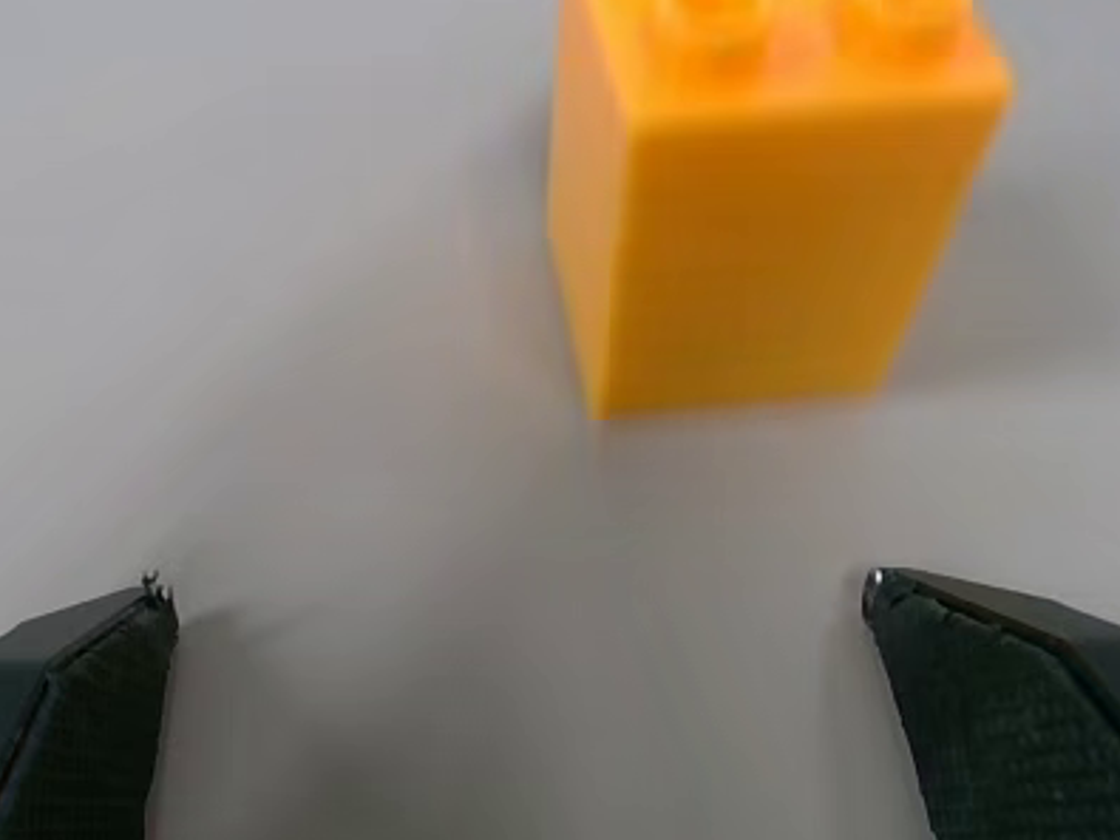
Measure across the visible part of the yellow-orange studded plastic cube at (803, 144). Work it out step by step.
Actual size ≈ 4.0 cm
Opposite edges: (554, 144), (985, 144)
Size in the image = 985 − 554 = 431 px
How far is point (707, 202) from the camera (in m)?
0.092
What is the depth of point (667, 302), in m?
0.101
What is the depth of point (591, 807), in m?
0.094
